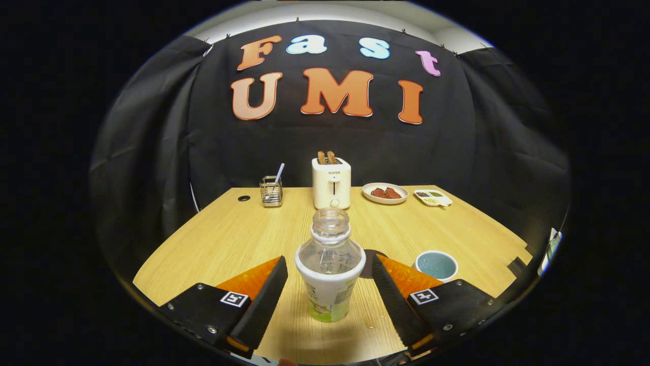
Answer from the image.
As seen in the photo, which lies farther from the camera: the white toaster at (331,183) or the small divided dish at (432,197)?
Answer: the small divided dish
As seen in the photo, which lies farther from the camera: the cup at (436,265) or the wooden table at (223,239)?
Answer: the wooden table
As seen in the photo, which lies farther from the camera: the spot at pixel (370,302) or the spot at pixel (213,94)?
Answer: the spot at pixel (213,94)
